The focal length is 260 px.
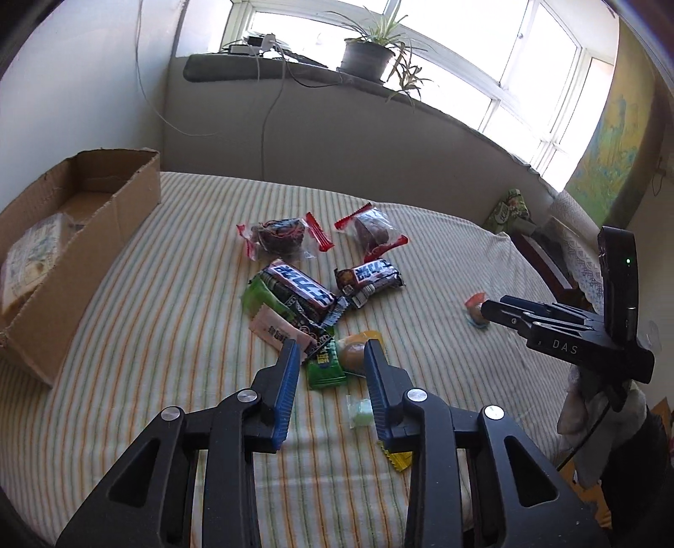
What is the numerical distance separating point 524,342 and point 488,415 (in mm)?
278

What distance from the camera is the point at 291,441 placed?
132 mm

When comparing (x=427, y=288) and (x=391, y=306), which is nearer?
(x=391, y=306)

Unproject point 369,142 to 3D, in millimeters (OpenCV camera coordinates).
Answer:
(103, -379, 638)

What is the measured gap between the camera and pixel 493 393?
192 millimetres

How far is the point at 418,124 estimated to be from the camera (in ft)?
2.010

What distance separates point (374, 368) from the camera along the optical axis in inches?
3.70

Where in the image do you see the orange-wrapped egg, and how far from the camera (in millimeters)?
[353, 354], 175 millimeters

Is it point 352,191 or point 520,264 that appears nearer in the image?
point 520,264

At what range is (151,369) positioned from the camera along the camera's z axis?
0.132 metres

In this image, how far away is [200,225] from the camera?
0.245m

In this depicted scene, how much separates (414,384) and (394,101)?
68.2 centimetres

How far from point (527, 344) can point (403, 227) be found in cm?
24.8

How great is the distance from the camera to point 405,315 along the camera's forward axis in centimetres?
23.8

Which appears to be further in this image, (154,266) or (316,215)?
(316,215)

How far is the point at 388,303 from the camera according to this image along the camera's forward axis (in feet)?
0.800

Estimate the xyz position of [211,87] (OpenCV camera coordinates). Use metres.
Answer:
(-0.298, -0.478, 0.458)

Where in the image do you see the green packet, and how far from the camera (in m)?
(322, 369), 0.166 m

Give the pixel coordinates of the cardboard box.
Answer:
(105, 198)

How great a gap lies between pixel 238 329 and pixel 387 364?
121 millimetres
